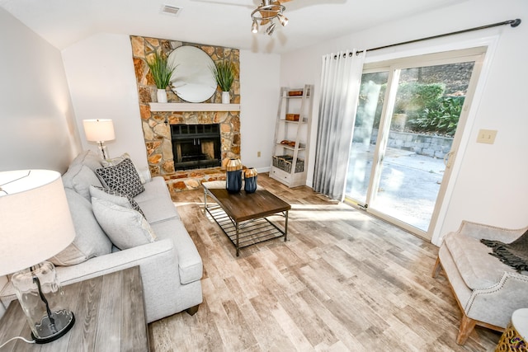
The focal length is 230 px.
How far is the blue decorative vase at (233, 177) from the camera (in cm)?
266.6
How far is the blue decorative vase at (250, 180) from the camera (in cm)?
267.8
